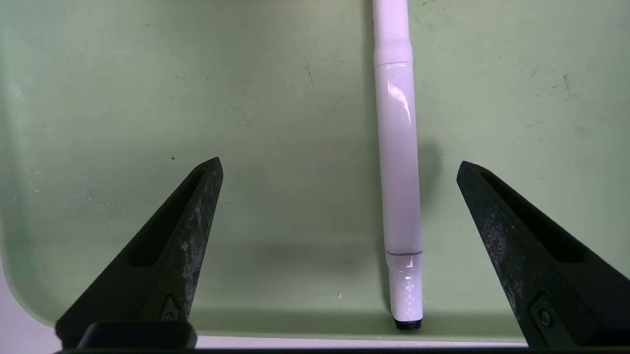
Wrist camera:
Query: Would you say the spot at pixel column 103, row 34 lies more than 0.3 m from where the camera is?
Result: No.
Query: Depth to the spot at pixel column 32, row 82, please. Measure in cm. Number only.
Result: 15.9
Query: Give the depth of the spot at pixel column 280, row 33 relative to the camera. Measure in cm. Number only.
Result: 14.5
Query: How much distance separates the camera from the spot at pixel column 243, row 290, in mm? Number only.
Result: 162
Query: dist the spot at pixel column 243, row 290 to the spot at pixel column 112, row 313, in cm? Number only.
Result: 10.3
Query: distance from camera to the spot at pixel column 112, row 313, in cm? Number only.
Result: 6.3
